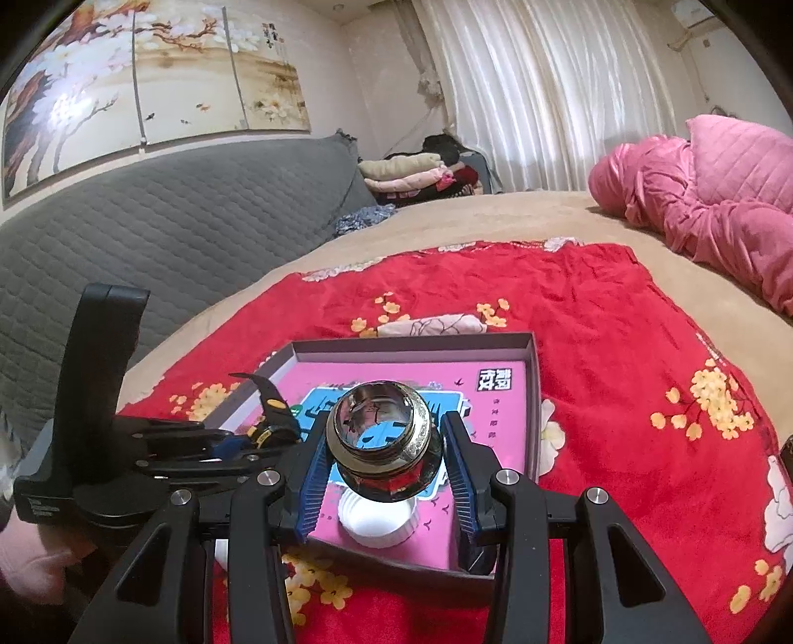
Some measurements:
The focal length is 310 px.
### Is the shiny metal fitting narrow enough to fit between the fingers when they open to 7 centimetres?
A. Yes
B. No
A.

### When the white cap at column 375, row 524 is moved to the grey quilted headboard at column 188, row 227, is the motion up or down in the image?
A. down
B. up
B.

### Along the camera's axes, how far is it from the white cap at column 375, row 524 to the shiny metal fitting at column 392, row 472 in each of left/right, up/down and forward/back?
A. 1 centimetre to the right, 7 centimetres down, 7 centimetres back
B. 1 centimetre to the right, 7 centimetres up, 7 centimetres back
B.

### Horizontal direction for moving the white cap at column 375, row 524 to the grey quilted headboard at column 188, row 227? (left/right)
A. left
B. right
A.

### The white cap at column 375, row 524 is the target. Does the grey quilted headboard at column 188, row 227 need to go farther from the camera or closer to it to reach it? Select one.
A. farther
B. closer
B.

